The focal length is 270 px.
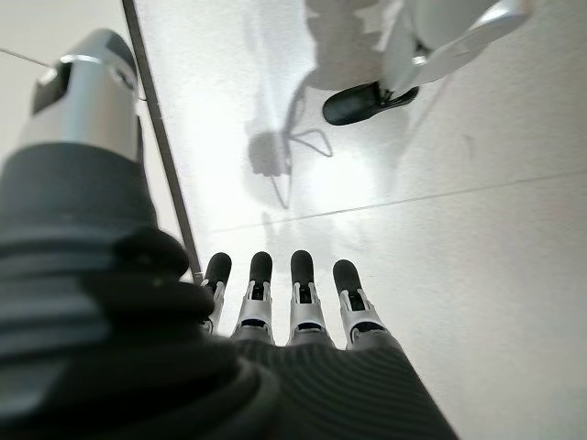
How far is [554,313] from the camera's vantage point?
1.879 feet

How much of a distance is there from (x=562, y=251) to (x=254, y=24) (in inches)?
30.05

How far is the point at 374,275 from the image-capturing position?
0.60 metres

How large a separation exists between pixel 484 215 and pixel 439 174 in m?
0.12

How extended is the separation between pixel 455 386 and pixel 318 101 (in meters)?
0.72

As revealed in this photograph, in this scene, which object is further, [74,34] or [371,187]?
[371,187]

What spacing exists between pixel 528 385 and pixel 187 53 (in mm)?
1046

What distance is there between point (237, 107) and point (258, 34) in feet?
0.45

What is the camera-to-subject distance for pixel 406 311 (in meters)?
0.61

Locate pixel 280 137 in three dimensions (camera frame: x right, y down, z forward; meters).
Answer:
(0.020, -0.173, 0.565)

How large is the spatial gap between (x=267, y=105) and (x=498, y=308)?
65.4 cm

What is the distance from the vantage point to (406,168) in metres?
0.55

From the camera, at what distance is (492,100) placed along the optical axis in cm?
50.7

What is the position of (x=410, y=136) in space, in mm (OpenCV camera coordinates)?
(275, -168, 539)

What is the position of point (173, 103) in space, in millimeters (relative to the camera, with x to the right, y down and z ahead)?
(-201, -246, 570)

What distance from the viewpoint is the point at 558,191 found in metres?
0.52

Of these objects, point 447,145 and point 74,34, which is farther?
point 447,145

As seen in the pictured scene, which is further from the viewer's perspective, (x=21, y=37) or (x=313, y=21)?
(x=313, y=21)

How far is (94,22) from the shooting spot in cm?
40.4

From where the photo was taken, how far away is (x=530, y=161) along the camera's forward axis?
518 mm

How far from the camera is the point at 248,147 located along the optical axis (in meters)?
0.57
